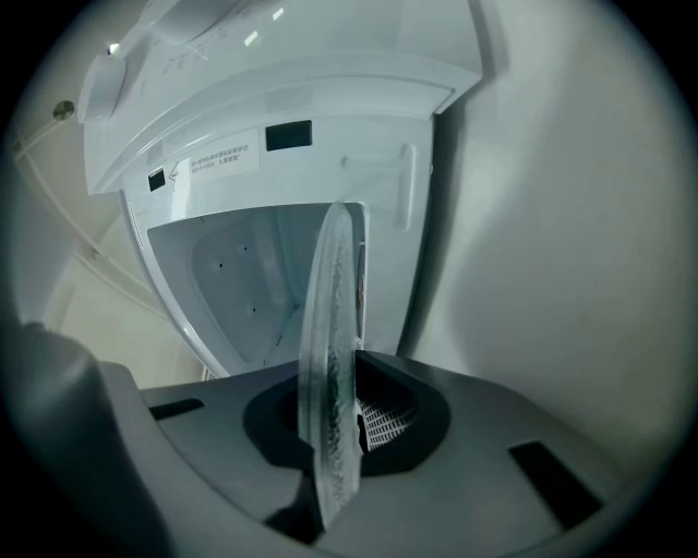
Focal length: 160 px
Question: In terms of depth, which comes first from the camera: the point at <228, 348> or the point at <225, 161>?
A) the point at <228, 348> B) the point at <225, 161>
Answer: B)

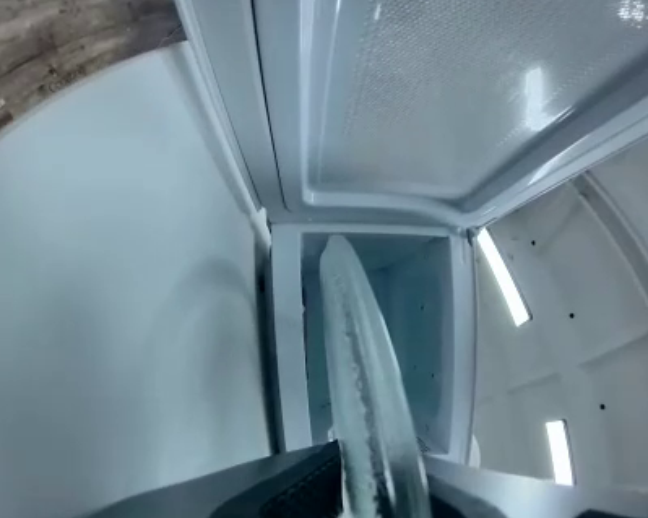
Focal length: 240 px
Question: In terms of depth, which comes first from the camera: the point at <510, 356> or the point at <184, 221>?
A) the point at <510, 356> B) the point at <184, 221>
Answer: B)

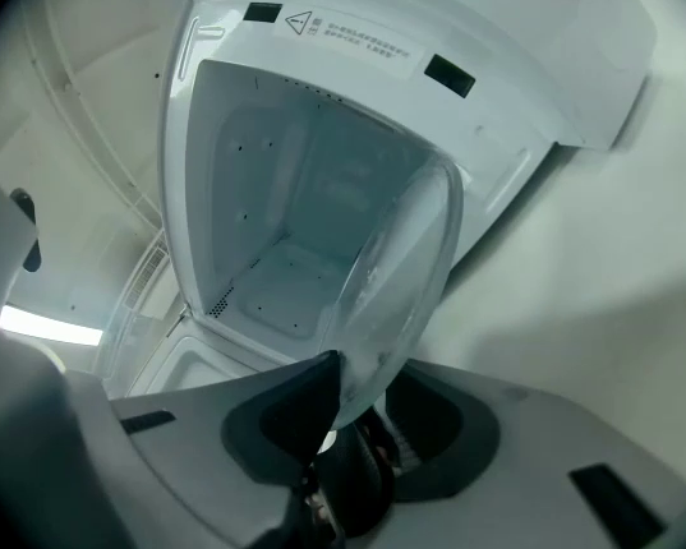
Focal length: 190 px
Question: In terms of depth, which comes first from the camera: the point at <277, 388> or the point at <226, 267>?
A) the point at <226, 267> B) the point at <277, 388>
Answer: B)

